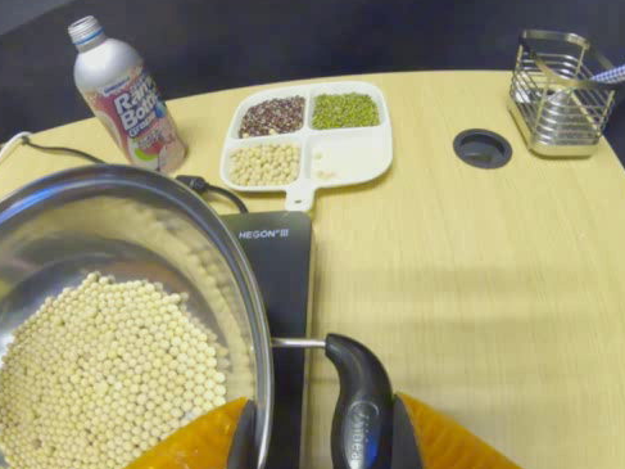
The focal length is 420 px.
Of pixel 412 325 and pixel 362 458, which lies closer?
pixel 362 458

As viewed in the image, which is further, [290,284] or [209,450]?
[290,284]

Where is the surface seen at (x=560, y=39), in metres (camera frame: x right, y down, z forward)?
(0.208, -0.189, 0.265)

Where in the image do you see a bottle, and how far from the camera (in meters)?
(125, 99), 0.289 meters

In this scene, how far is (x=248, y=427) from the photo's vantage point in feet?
0.39

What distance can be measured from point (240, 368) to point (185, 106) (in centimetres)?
37.7

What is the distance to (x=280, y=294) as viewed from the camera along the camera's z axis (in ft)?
0.78

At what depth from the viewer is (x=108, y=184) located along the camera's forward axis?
0.19 m

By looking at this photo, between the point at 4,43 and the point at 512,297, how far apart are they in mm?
711

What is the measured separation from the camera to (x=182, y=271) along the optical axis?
19.8 centimetres

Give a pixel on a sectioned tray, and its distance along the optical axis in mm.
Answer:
(308, 130), 359 mm

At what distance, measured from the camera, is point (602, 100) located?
0.786 ft

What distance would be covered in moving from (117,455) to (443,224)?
26.7 cm

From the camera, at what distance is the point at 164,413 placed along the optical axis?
0.17 m

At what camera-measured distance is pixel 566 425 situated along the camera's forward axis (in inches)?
7.43

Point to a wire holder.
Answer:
(558,111)

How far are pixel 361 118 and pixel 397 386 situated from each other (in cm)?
25.9

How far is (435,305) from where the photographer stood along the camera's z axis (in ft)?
0.84

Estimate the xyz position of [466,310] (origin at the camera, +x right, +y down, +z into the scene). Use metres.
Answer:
(0.099, 0.054, 0.249)
